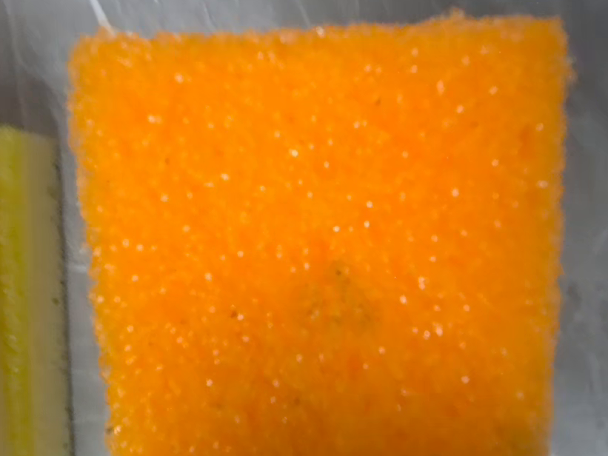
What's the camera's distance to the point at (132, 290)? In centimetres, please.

7.1 centimetres

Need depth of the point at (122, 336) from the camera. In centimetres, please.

7.1 centimetres

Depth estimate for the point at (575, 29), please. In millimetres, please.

140 millimetres

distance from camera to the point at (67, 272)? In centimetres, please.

16.7 centimetres

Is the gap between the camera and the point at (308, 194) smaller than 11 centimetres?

yes

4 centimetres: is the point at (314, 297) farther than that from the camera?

yes

